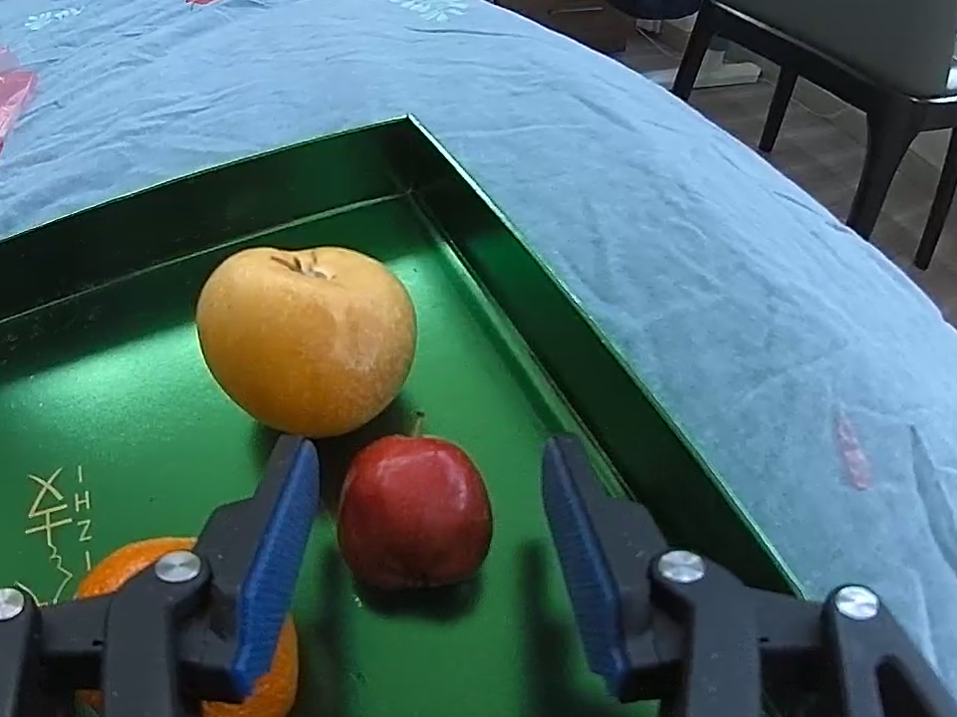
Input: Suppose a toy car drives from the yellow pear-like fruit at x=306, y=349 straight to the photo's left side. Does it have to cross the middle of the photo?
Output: No.
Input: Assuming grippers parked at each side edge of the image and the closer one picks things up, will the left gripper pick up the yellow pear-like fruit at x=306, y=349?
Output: Yes.
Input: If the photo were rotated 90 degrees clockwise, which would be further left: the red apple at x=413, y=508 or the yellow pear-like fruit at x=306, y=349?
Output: The red apple.
